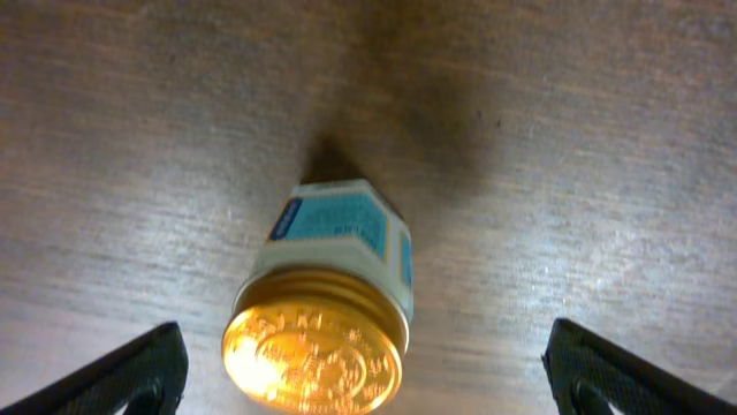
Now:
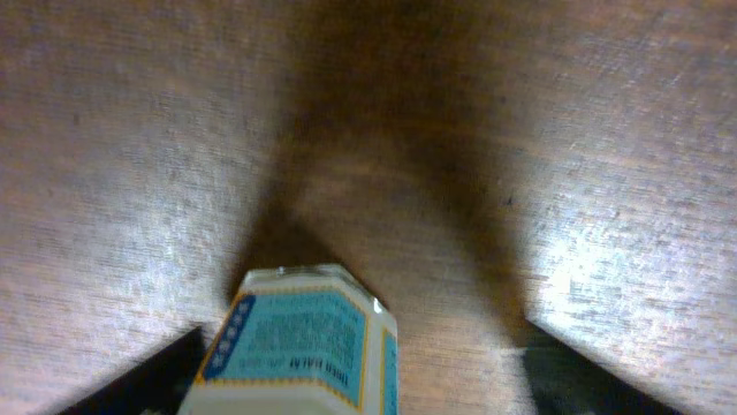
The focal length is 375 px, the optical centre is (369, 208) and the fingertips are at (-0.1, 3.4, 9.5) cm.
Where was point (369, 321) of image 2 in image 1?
[389, 220]
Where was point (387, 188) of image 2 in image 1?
[404, 114]
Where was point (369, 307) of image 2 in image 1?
[388, 213]
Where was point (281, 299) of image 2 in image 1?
[322, 199]
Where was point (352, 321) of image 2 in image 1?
[377, 214]
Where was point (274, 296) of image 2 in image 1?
[317, 198]
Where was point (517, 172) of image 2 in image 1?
[505, 100]
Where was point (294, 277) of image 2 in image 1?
[331, 188]
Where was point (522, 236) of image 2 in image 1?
[509, 155]
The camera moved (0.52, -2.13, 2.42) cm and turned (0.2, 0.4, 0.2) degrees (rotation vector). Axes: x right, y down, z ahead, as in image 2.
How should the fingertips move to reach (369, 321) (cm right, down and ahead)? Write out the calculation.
In image 1: (389, 220)
Lens distortion: small
With the camera's turn undone = (389, 220) rotated by (-0.2, -0.4, -0.2) degrees = (386, 221)
Disparity in y = 221 - 321 = -100 px
Pixels from centre = 221 - 208 = 13 px
Depth = (focal length * move down - pixels from centre * move ahead) / disparity = (375 * (-2.13) - 13 * 2.42) / (-100) = (-798.75 - 31.46) / (-100) = -830.21 / (-100) = 8.3 cm
Right of the camera = (x - centre x) * depth / focal length = (369 - 369) * 8.3 / 375 = 0.0 cm
Down from the camera = (y - centre y) * depth / focal length = (321 - 208) * 8.3 / 375 = 2.5 cm
From the fingertips = (right, down, depth) - fingertips = (0.0, 2.5, 8.3) - (-0.1, 3.4, 9.5) = (0.1, -0.9, -1.2) cm
Would the fingertips close on that exact spot? maybe
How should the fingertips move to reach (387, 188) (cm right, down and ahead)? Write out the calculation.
In image 1: (404, 114)
Lens distortion: small
With the camera's turn undone = (404, 114) rotated by (-0.2, -0.4, -0.2) degrees = (401, 115)
Disparity in y = 115 - 188 = -73 px
Pixels from centre = 115 - 208 = -93 px
Depth = (focal length * move down - pixels from centre * move ahead) / disparity = (375 * (-2.13) - (-93) * 2.42) / (-73) = (-798.75 - (-225.06)) / (-73) = -573.69 / (-73) = 7.9 cm
Right of the camera = (x - centre x) * depth / focal length = (387 - 369) * 7.9 / 375 = 0.4 cm
Down from the camera = (y - centre y) * depth / focal length = (188 - 208) * 7.9 / 375 = -0.4 cm
From the fingertips = (right, down, depth) - fingertips = (0.4, -0.4, 7.9) - (-0.1, 3.4, 9.5) = (0.5, -3.8, -1.6) cm
Would the fingertips close on that exact spot? no
